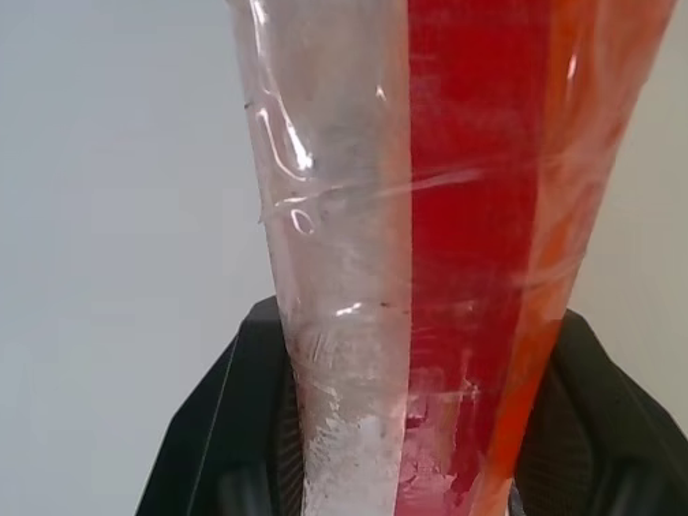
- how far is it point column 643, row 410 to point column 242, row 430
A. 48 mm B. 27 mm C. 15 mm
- A.
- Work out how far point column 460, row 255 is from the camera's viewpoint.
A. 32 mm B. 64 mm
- B.
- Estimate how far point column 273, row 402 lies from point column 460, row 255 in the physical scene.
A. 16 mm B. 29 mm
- B.
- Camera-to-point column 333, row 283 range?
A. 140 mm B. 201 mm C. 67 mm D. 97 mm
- C.
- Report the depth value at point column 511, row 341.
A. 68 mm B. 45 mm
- A.
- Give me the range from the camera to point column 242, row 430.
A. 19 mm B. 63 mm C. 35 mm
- B.
